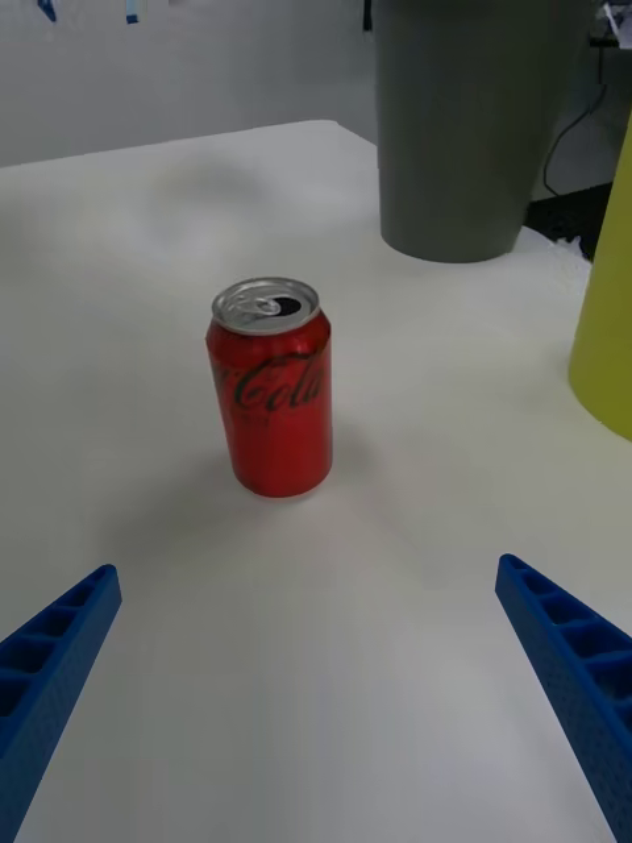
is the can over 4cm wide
Yes.
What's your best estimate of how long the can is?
Probably 13.0cm.
